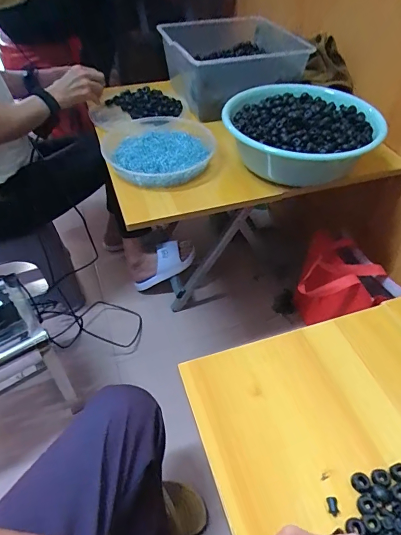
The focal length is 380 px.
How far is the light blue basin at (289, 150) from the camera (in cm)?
77.7
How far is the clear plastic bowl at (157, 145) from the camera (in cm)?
82.8
